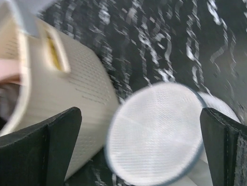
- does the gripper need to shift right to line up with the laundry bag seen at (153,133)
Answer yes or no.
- Yes
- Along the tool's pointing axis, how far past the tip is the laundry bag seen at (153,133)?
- Approx. 5.8 cm.
